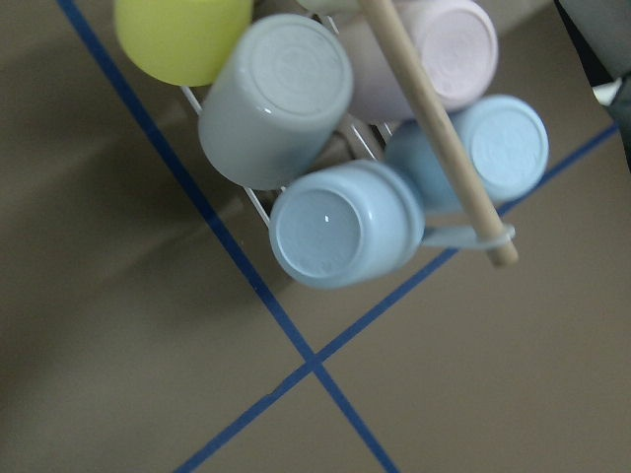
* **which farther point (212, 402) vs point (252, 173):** Point (212, 402).
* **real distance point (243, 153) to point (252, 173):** 2 cm.
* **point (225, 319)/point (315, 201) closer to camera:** Point (315, 201).
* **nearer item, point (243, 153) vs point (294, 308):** Point (243, 153).
